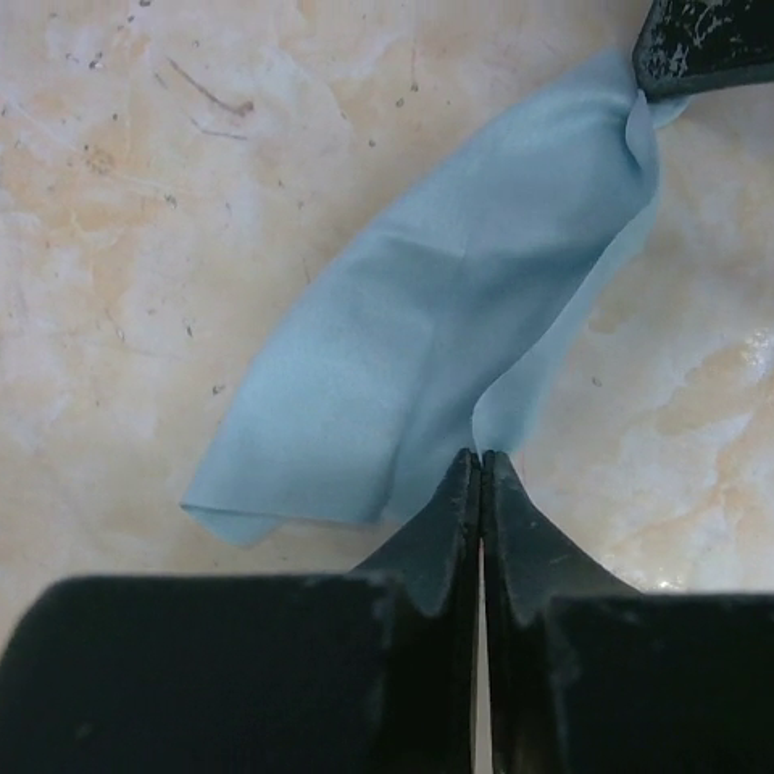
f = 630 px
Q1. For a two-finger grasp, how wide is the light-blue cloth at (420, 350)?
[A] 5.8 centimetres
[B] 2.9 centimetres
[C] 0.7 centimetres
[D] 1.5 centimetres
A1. A

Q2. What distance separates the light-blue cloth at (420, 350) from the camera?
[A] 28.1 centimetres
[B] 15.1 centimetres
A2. B

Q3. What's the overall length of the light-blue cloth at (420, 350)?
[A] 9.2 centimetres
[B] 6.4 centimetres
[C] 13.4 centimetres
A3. C

